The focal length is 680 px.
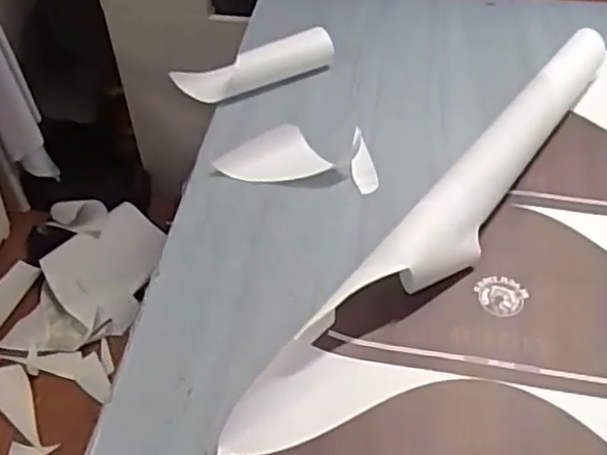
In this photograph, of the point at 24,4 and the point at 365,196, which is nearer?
the point at 365,196

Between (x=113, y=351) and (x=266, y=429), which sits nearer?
(x=266, y=429)

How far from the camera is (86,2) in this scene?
179.0 cm

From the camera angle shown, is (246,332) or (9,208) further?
(9,208)

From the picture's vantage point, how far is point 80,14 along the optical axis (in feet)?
5.808

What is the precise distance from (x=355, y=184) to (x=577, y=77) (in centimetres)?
46.4

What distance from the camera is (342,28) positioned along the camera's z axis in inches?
58.05

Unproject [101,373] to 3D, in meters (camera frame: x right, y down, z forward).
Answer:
(-0.486, 0.351, 1.630)

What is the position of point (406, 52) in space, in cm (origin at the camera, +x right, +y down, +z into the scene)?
(22.0, -37.3, 144.6)

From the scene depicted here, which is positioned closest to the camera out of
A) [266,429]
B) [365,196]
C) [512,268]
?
[266,429]

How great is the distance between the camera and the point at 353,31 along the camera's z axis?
1.469m

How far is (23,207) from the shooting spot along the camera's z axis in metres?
1.961

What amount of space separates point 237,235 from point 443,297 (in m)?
0.311

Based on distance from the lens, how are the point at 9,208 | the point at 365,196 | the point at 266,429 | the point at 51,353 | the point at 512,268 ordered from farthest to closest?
the point at 9,208 → the point at 51,353 → the point at 365,196 → the point at 512,268 → the point at 266,429

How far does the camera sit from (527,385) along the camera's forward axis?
0.820 m

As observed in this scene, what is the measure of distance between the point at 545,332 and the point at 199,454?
0.475m

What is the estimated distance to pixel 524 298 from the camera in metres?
0.905

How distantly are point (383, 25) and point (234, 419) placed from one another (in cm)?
98.2

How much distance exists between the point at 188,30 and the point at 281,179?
2.266 feet

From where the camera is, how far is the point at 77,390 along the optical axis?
1603 millimetres

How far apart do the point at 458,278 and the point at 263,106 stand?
2.020 ft

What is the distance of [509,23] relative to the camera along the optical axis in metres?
1.398

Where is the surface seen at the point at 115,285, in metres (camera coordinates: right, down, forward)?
(-0.488, 0.150, 1.763)
